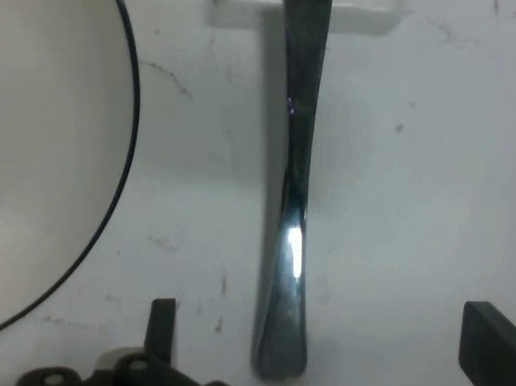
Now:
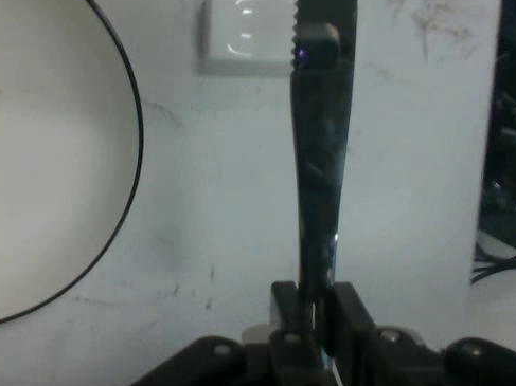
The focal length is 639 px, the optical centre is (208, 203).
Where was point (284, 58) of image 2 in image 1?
hidden
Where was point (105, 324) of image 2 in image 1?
[83, 351]
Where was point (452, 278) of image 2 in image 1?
out of view
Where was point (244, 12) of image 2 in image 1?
out of view
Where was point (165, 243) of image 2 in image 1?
[164, 246]
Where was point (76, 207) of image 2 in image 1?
[48, 198]
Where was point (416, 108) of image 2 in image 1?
[484, 77]
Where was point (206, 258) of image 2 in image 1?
[215, 266]
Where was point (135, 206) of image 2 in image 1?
[125, 198]
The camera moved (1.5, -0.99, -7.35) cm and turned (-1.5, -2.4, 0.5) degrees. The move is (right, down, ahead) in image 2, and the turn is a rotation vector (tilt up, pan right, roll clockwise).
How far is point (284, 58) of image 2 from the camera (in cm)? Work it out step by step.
Same point in image 1: hidden, so can't triangulate
Depth ≈ 30.2 cm
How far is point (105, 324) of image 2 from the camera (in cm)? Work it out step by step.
Same point in image 1: (83, 351)
Lens distortion: small
Corrected for the turn = (83, 351) rotated by (1.5, 2.4, -0.5) degrees = (112, 333)
Shift in y = 333 - 324 = 9 px, too small to triangulate
Depth ≈ 33.1 cm
